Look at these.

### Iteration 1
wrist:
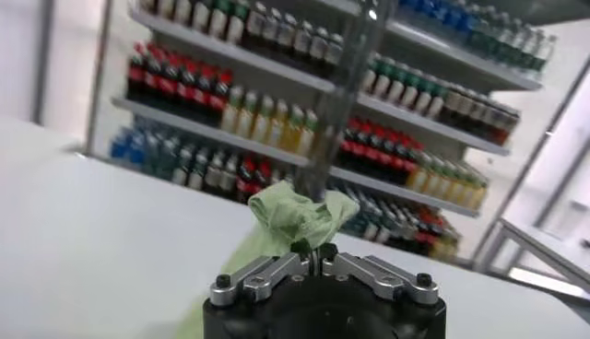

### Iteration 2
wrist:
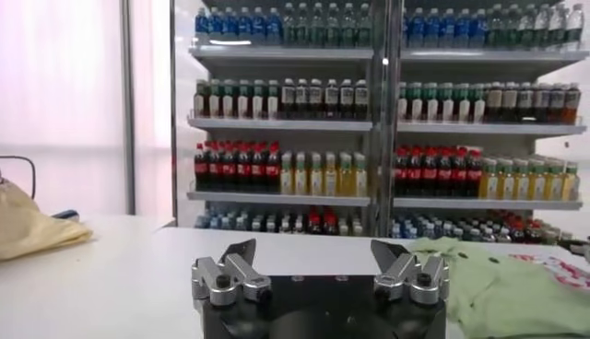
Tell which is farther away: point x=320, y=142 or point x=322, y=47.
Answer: point x=320, y=142
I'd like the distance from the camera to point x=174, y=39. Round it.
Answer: about 4 feet
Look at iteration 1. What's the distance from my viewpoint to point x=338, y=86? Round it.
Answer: about 4 feet
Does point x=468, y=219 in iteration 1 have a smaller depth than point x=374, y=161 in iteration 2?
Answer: nope
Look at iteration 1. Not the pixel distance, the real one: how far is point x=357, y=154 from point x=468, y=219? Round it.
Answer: about 3 feet
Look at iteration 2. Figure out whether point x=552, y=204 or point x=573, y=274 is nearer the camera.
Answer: point x=573, y=274
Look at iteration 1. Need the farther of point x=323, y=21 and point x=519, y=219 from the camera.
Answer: point x=519, y=219
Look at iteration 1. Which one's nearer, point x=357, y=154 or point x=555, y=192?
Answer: point x=357, y=154
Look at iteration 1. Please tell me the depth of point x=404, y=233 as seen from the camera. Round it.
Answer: about 5 feet
